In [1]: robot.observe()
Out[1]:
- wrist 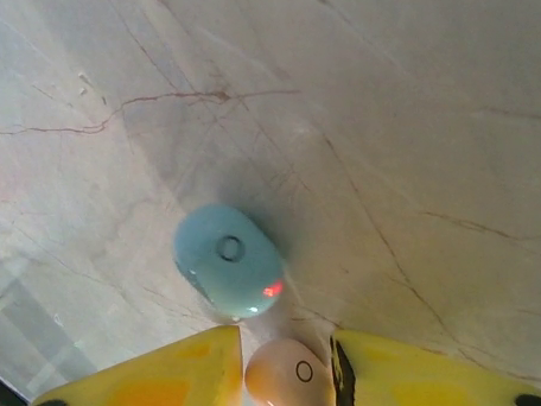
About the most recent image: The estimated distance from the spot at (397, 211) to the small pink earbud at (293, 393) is 1.8 inches.
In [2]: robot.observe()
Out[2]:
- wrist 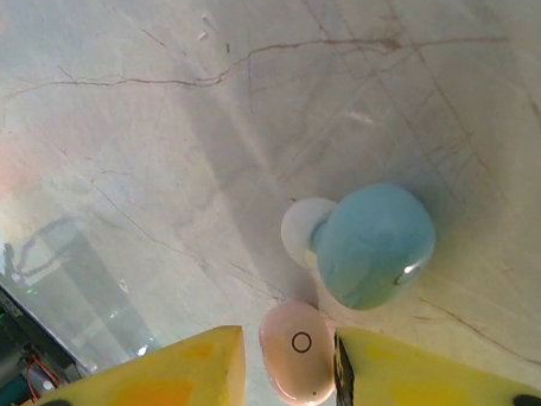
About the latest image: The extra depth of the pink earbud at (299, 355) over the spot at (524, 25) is 2.0 inches.
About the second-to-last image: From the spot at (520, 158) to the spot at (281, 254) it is 1.8 inches.
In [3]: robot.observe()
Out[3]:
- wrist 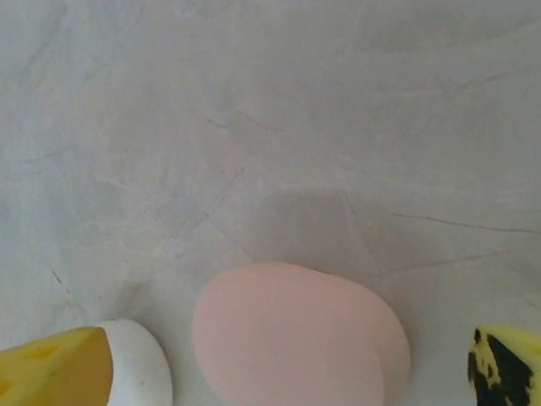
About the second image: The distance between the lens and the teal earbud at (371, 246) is 2.6 inches.
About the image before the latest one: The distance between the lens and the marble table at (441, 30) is 2.1 inches.
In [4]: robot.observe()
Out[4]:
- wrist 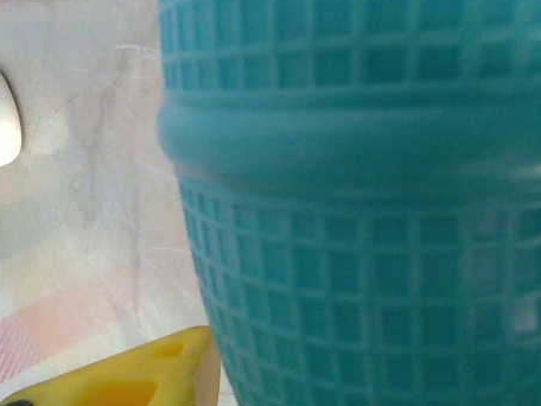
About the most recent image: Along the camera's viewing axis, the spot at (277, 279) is 2.1 inches out.
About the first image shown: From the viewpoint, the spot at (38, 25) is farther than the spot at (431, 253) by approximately 0.9 inches.
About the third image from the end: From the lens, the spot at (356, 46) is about 2.5 inches away.
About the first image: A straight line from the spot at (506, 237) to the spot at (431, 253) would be 0.4 inches long.
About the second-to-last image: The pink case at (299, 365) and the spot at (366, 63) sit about 3.2 inches from each other.
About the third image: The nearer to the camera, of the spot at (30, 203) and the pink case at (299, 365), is the pink case at (299, 365).
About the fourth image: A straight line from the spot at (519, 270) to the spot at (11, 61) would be 8.5 inches long.
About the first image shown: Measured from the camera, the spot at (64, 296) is 6.8 inches away.
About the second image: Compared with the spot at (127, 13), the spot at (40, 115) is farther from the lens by 2.4 inches.
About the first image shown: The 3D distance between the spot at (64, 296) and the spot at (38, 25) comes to 4.4 inches.
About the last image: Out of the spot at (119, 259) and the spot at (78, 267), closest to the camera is the spot at (119, 259).
